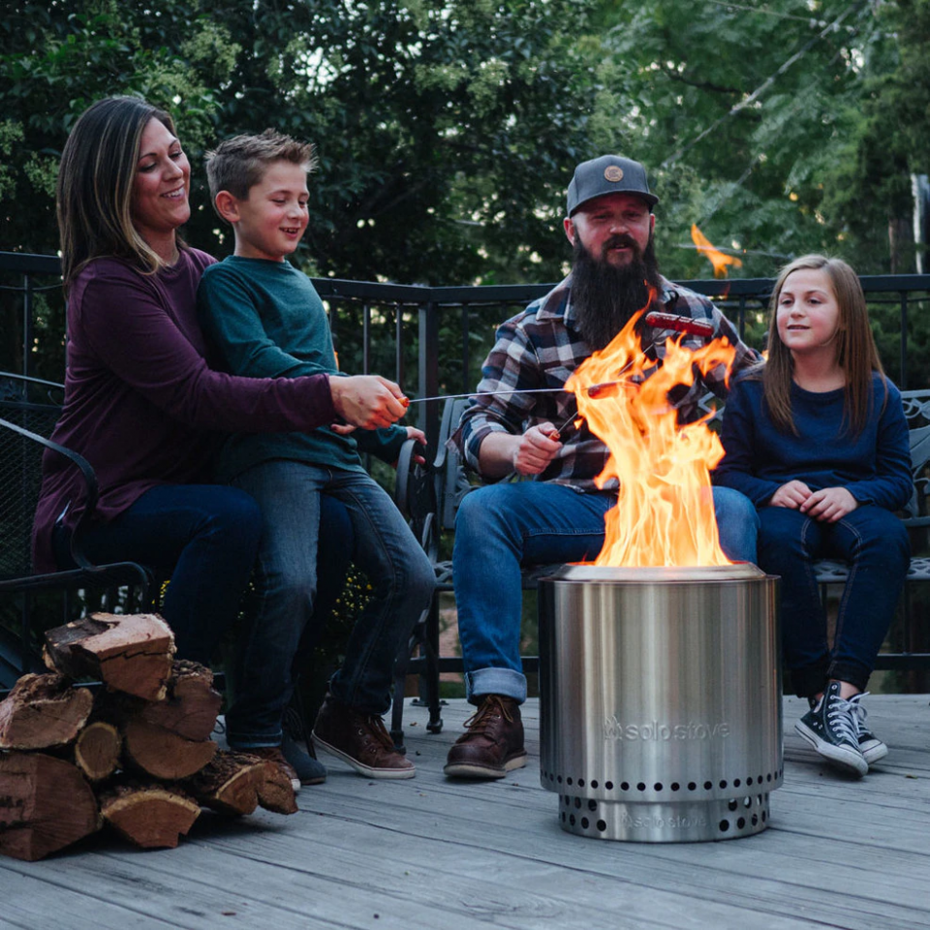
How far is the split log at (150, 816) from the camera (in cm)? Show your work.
Opposite edges: (100, 813), (200, 811)
Physical size ≈ 17.4 cm
Size in the image = √((200 − 100)² + (813 − 811)²) = 100 px
Focal length ≈ 1220 px
Distance from the camera = focal length × physical size ÷ size in the image = 1220 × 17.4 ÷ 100 = 212.3 cm
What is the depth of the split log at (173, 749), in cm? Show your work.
Opposite edges: (122, 729), (214, 755)
Physical size ≈ 16.9 cm
Size in the image = √((214 − 122)² + (755 − 729)²) = 96 px
Distance from the camera = focal length × physical size ÷ size in the image = 1220 × 16.9 ÷ 96 = 214.8 cm
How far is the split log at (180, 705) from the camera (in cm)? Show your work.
Opposite edges: (201, 665), (171, 732)
Physical size ≈ 13.2 cm
Size in the image = √((201 − 171)² + (732 − 665)²) = 73 px
Distance from the camera = focal length × physical size ÷ size in the image = 1220 × 13.2 ÷ 73 = 220.6 cm
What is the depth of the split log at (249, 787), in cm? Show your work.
Opposite edges: (187, 783), (296, 800)
Physical size ≈ 20.4 cm
Size in the image = √((296 − 187)² + (800 − 783)²) = 110 px
Distance from the camera = focal length × physical size ÷ size in the image = 1220 × 20.4 ÷ 110 = 226.3 cm
